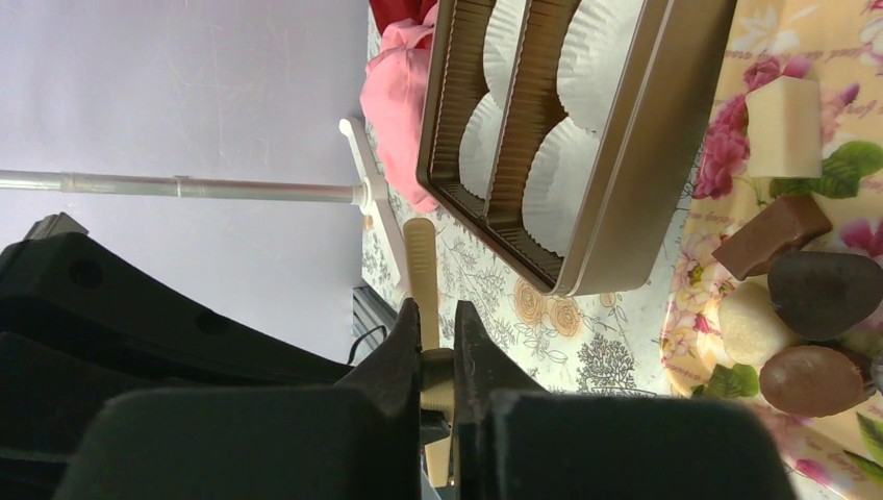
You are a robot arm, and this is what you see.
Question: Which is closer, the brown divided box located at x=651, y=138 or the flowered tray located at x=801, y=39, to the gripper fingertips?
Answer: The brown divided box.

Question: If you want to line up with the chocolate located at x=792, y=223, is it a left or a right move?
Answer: Right.

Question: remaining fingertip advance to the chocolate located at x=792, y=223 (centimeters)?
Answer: Approx. 2.9 centimetres.

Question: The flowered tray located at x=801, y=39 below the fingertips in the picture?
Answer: No.

